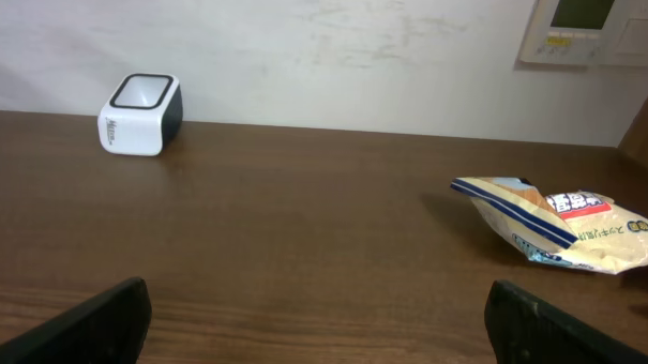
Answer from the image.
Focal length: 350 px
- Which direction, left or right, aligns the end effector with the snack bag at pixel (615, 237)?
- right
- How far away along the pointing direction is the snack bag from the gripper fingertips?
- 21.0 centimeters
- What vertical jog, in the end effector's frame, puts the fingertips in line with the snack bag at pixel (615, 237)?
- down: 12.9 centimeters
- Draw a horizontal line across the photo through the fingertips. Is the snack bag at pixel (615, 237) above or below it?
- above
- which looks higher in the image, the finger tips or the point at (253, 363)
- the finger tips
